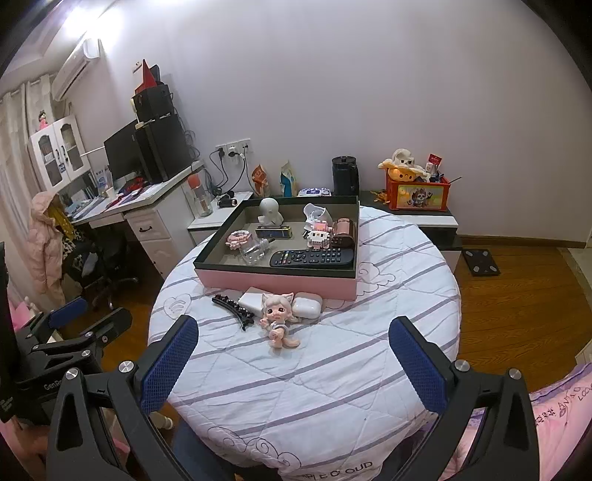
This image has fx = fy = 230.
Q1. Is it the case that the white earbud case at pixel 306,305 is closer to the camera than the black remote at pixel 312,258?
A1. Yes.

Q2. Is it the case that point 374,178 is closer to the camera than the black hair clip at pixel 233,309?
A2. No.

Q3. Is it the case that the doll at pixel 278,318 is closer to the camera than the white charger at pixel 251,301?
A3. Yes.

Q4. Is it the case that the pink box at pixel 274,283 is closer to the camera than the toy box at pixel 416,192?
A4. Yes.

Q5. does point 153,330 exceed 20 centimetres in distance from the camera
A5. Yes.

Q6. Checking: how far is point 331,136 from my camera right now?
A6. 117.8 centimetres.

